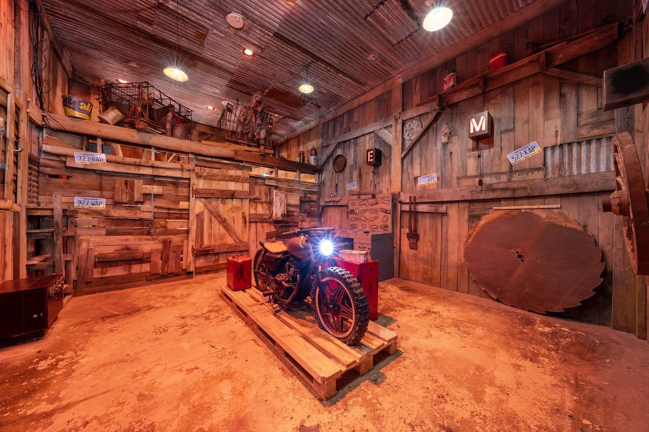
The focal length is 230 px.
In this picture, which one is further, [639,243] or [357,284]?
[357,284]

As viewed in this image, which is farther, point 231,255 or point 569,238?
point 231,255

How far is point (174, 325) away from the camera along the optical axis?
3.05 metres

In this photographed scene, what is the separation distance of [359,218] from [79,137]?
6.24 meters

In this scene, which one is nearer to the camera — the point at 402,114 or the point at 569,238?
the point at 569,238

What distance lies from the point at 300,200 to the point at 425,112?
414 centimetres

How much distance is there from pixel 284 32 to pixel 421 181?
4038 mm

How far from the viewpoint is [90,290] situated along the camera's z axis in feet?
14.1

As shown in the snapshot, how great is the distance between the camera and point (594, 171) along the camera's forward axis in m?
3.18

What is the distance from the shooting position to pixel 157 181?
4.99 meters

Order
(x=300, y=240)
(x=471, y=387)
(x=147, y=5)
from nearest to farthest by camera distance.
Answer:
1. (x=471, y=387)
2. (x=300, y=240)
3. (x=147, y=5)

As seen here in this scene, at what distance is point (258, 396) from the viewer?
73.9 inches

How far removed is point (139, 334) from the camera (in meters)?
2.82

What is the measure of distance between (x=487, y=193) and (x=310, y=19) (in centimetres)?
438

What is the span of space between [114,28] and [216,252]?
483 centimetres

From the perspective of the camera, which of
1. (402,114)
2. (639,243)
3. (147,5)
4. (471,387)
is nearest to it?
(639,243)

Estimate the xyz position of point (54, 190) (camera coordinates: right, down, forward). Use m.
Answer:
(-4.80, -0.46, 4.02)

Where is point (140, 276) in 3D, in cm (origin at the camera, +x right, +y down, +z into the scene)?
(-390, 129, 478)

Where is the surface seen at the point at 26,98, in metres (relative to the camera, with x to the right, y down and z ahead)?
(-4.47, -1.77, 3.38)

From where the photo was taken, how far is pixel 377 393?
1928 millimetres

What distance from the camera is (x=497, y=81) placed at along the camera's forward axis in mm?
4039

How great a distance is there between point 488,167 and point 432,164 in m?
1.02

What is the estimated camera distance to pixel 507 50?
398 cm
